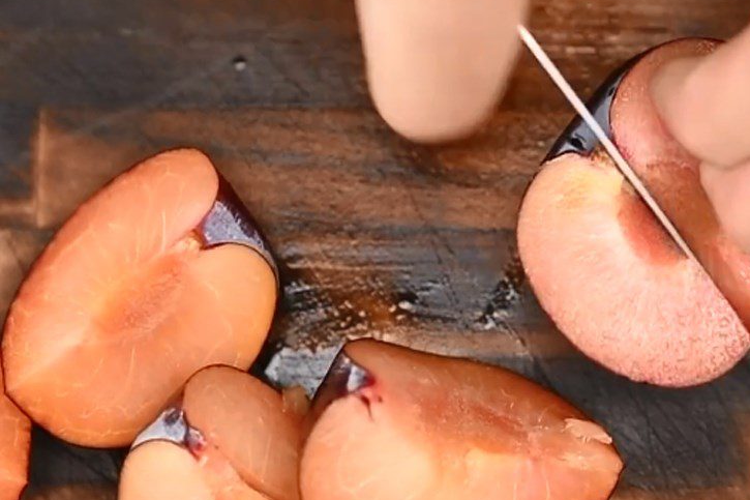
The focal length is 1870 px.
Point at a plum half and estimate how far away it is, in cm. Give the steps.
Pixel: (449, 470)
Opposite edges: (303, 448), (607, 498)
Apparent size = sqrt((607 - 303)^2 + (498 - 448)^2) = 308 px
Physical size: about 5.0 cm
Distance from the camera = focal length * physical size / apparent size = 1870 * 5.0 / 308 = 30.4 cm
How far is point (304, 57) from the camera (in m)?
0.33
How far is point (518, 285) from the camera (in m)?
0.33
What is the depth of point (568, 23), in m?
0.33
